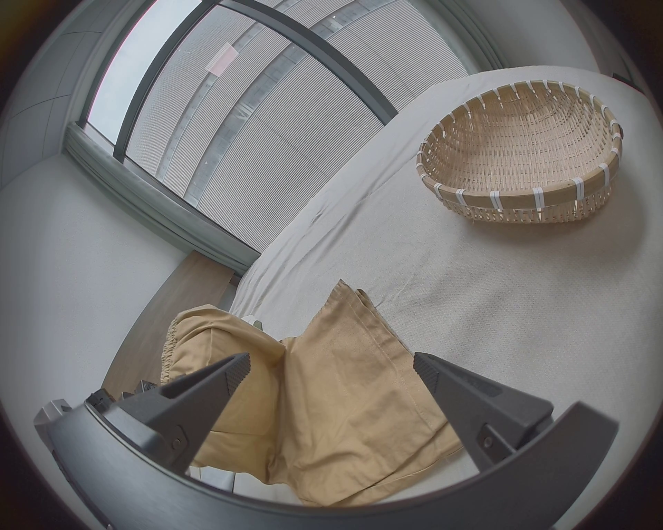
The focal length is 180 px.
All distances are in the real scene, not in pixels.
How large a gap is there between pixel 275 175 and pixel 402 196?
1.042m

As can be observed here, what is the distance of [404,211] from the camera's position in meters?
0.301

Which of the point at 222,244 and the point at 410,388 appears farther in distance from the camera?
the point at 222,244

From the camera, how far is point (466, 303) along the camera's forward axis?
0.482ft

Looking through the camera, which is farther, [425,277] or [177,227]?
[177,227]

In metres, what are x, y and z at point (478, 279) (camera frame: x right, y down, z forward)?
(0.148, 0.014, 0.147)

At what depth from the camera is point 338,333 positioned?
0.839 ft

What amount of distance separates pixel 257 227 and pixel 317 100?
97.7 cm

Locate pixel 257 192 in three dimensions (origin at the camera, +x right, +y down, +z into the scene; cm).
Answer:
(-51.8, -51.4, 115.0)

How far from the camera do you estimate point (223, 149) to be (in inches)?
38.23

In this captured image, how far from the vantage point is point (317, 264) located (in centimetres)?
44.8

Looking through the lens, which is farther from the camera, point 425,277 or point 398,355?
point 425,277

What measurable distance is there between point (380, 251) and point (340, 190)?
18.87 inches

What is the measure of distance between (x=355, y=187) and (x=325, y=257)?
0.290 m

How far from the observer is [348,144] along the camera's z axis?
1043 millimetres

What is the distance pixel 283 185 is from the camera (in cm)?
114.3

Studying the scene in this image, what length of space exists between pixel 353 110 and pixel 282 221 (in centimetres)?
90.3

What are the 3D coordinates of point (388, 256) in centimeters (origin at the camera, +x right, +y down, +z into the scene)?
(9.0, -1.5, 27.4)

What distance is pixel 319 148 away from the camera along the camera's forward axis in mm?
1043

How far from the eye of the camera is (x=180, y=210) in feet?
3.313

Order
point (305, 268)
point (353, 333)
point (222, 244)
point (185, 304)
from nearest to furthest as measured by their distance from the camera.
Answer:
point (353, 333) < point (305, 268) < point (185, 304) < point (222, 244)

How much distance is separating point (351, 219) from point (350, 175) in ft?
1.264

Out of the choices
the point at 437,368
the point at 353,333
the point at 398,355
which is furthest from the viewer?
the point at 353,333
